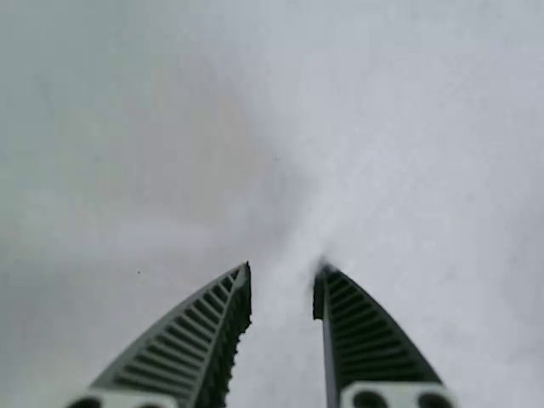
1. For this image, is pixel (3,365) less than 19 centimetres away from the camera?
yes
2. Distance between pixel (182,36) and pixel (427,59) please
9.4 centimetres
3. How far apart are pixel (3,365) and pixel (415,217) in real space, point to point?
16.3 centimetres
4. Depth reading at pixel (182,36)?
14.1 centimetres
